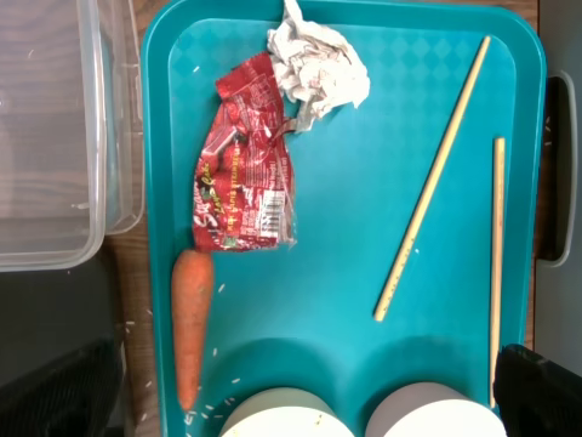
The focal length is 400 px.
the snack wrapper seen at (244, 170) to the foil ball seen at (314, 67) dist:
3 inches
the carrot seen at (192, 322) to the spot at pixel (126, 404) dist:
4 inches
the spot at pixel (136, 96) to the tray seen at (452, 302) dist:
12 inches
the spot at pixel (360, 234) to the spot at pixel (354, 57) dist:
5 inches
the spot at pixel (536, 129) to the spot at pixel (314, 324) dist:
9 inches
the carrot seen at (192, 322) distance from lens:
11 inches
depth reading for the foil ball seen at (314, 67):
10 inches
